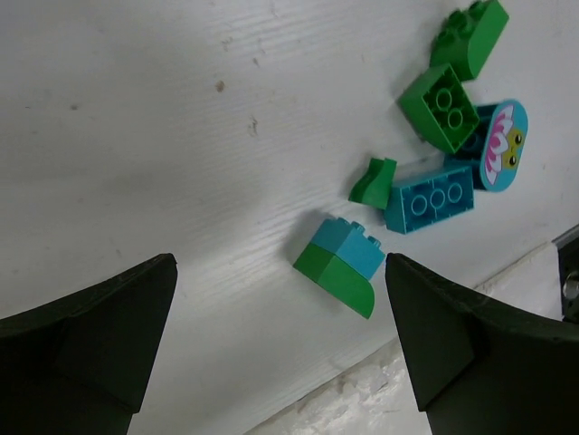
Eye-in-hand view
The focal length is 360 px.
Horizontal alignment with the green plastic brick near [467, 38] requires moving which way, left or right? Looks like right.
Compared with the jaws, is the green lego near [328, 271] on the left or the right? My answer: right.
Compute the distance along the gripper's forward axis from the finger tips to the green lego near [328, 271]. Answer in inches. About 0.9in, forward only.
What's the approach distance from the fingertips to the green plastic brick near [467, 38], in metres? About 0.141m.
